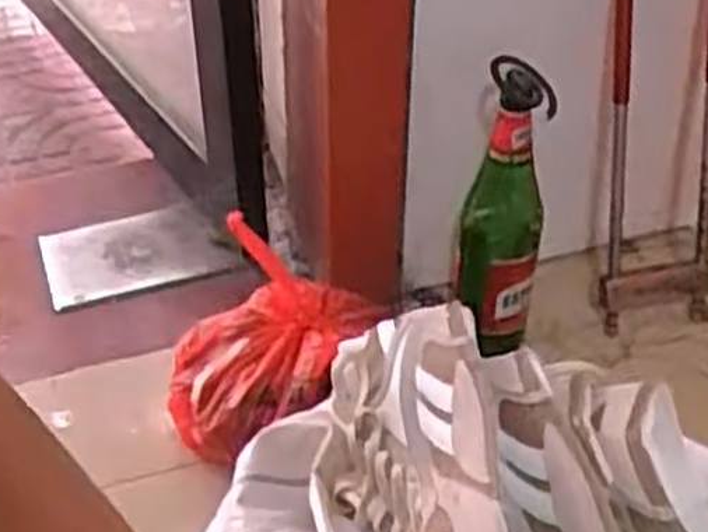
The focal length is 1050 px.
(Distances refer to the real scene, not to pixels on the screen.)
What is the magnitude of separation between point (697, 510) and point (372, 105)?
1.916 feet

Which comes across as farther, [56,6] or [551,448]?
[56,6]

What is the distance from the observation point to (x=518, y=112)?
835mm

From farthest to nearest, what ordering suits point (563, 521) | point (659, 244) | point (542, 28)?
1. point (659, 244)
2. point (542, 28)
3. point (563, 521)

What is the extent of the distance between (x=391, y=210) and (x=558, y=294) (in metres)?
0.30

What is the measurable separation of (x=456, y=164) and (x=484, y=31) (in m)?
0.20

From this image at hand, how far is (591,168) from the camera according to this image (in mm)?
1133

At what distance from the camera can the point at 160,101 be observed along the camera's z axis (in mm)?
1059

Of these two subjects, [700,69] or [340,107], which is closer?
[700,69]

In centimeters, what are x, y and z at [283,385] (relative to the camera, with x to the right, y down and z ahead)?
(-5.7, 9.6, 84.2)

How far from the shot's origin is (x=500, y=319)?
0.94 metres

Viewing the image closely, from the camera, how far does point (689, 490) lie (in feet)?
2.41

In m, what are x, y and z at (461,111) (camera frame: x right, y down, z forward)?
(0.115, -0.166, 1.151)

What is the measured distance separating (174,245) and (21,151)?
10.71 inches

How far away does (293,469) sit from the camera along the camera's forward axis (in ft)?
2.40

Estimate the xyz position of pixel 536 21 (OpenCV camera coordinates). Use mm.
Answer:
(171, -230, 1017)

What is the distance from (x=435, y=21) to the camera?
3.445 feet

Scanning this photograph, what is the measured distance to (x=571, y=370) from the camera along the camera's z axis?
68.9cm

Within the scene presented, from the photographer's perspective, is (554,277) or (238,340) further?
(554,277)

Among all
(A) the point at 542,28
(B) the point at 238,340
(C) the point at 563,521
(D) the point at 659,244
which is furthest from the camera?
(D) the point at 659,244

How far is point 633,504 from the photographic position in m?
0.60

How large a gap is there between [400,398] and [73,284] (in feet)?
1.54

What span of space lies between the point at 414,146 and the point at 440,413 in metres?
0.61
